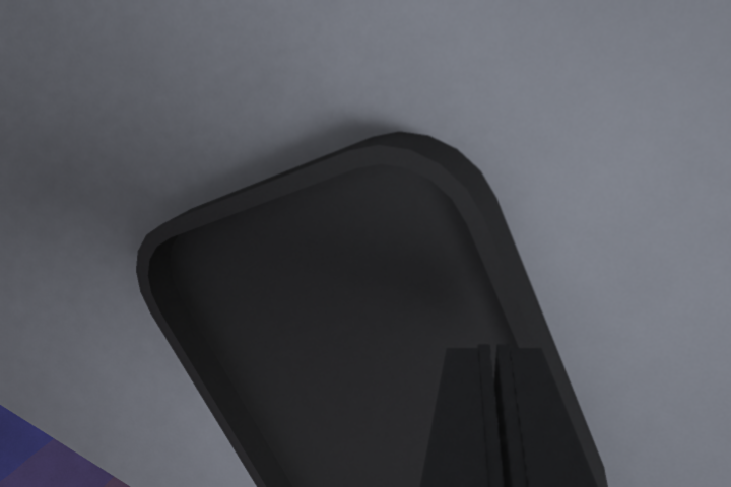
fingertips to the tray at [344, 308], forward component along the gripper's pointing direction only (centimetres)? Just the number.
3.5
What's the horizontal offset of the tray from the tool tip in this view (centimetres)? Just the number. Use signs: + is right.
-3.5
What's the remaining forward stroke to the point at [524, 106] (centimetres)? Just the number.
3.4
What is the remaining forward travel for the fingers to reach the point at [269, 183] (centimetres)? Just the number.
3.7
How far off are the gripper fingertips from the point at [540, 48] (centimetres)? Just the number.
6.5
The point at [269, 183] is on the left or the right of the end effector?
left
